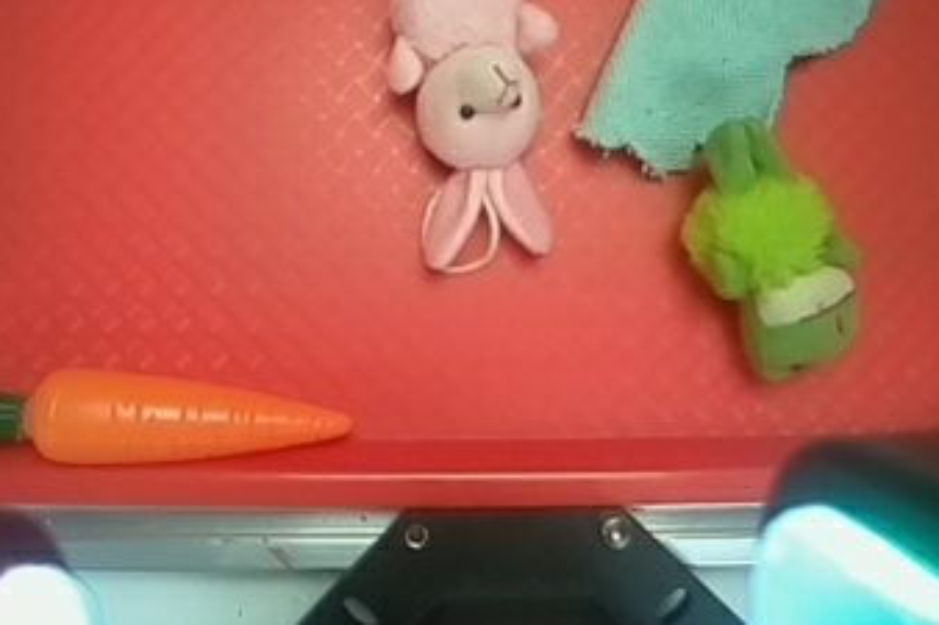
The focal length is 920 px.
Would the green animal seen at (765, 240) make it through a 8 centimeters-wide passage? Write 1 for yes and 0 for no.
1
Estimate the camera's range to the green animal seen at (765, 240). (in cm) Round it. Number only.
26
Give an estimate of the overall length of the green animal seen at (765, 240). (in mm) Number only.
74
